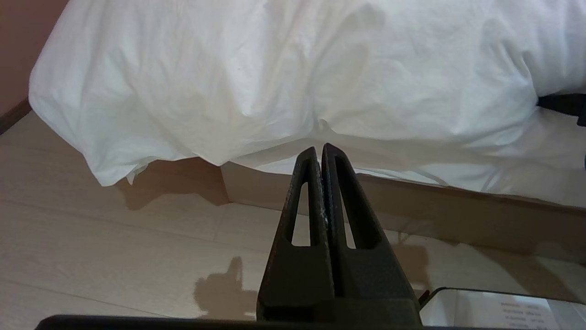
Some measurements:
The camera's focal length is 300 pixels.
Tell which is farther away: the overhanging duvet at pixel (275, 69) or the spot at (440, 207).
the spot at (440, 207)
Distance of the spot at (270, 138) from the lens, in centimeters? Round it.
about 43 cm
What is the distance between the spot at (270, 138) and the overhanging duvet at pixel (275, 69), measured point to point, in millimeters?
about 96 mm
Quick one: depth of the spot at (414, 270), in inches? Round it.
about 30 in
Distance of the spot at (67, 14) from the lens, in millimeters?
about 468 mm
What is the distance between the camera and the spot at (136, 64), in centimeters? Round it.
about 41 cm
